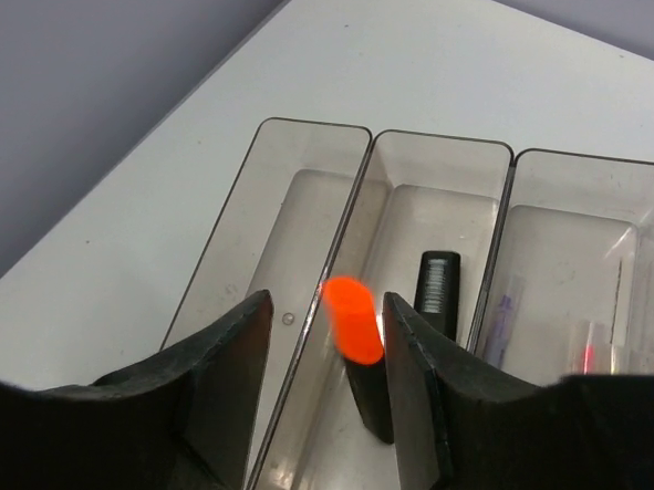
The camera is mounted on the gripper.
The distance from the camera to the spot at pixel (101, 154) is 42.3 cm.
Of the pair the spot at pixel (459, 235) and the spot at pixel (17, 204), the one farther out is the spot at pixel (17, 204).
The 3D distance between the spot at pixel (459, 235) and the spot at pixel (101, 154) comes to 34.6 cm.
The nearer to the camera, of the spot at pixel (26, 253) and the spot at pixel (350, 163), is the spot at pixel (350, 163).
The camera is separated from the spot at pixel (515, 150) by 28.8 cm.
